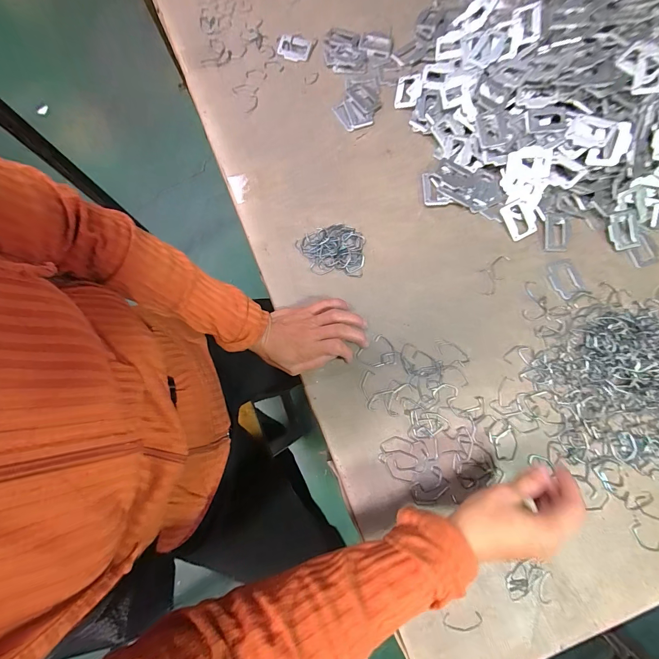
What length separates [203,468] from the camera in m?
0.36

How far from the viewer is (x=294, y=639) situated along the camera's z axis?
0.24 metres

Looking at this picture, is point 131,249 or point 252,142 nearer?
point 131,249

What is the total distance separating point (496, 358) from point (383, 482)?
0.21 metres

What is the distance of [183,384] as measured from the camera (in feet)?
1.17

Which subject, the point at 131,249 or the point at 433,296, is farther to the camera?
the point at 433,296

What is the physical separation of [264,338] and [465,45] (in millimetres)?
527

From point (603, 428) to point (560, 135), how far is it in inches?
15.22

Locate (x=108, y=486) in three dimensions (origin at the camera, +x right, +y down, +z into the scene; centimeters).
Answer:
(-12.9, 9.1, 19.0)

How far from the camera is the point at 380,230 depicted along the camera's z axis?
46.0 centimetres

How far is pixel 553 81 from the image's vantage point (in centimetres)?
43.7

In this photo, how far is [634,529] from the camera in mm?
377

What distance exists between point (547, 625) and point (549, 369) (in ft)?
0.92

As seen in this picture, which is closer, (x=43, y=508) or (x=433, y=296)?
(x=43, y=508)

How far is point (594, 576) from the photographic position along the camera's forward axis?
0.37m

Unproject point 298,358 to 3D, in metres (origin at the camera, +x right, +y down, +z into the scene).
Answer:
(-0.037, 0.035, 0.389)

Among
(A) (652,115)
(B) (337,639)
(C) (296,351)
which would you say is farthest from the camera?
(A) (652,115)

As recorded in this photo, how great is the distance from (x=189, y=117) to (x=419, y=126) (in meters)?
1.56

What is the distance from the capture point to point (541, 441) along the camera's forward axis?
39.6cm

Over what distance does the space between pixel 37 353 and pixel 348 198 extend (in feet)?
1.33

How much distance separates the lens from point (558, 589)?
36.5 cm

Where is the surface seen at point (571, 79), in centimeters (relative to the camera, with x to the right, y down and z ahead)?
(32.1, -33.3, 43.3)

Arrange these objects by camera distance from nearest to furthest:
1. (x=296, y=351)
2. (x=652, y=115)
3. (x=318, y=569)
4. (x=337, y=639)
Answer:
(x=337, y=639) < (x=318, y=569) < (x=296, y=351) < (x=652, y=115)
